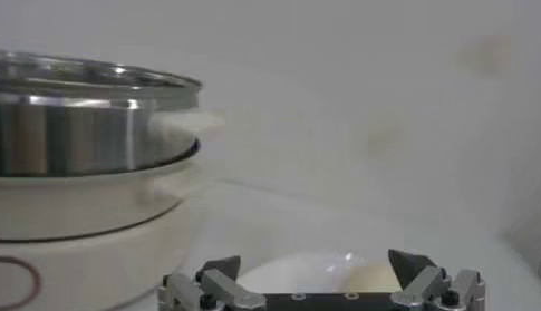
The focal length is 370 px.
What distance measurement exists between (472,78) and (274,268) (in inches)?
18.95

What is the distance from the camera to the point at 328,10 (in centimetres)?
67.2

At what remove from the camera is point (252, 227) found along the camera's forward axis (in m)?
0.601

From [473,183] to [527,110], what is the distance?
6.10 inches

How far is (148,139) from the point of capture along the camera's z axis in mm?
323

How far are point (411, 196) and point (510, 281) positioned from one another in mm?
221

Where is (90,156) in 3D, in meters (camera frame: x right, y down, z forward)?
(-0.136, 0.001, 0.291)

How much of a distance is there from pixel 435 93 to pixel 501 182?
205 mm

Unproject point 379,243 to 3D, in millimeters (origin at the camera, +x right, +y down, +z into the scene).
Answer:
(197, 159, 641)

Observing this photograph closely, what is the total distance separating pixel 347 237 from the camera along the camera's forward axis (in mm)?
643

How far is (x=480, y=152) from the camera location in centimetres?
64.2

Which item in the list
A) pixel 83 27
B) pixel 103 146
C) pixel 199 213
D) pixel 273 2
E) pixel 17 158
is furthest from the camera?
pixel 83 27

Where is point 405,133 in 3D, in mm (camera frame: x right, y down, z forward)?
(252, -41, 670)

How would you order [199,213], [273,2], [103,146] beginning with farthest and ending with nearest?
[273,2] > [199,213] > [103,146]

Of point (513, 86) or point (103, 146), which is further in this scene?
point (513, 86)

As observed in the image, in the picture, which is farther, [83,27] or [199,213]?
[83,27]

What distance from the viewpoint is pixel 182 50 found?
747 mm

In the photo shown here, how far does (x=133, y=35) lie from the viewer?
765 mm

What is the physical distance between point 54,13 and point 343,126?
2.069 ft

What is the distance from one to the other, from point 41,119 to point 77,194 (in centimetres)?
6.1

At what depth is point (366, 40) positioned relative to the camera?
2.177ft

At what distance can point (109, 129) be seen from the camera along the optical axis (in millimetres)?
296

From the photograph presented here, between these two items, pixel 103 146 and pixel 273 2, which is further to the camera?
pixel 273 2
